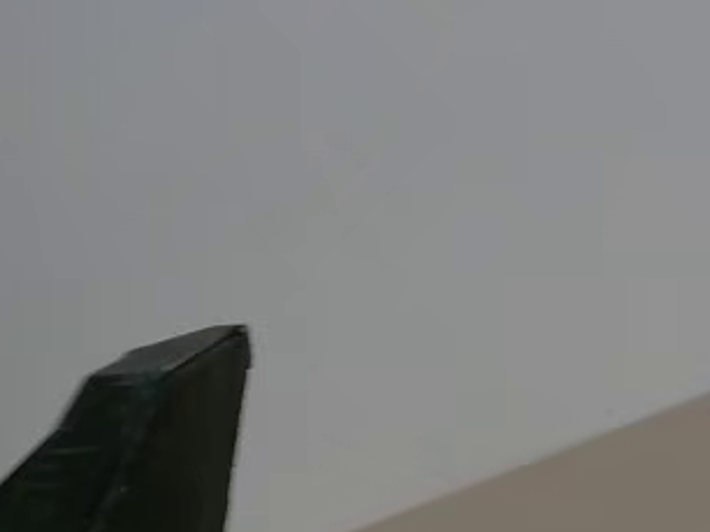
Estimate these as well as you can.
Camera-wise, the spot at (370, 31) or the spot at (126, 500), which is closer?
spot at (126, 500)

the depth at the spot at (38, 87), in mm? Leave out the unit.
545

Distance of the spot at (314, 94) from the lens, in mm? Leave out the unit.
543

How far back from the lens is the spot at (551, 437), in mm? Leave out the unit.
593

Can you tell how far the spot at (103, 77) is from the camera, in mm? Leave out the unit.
543

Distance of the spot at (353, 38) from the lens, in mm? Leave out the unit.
534

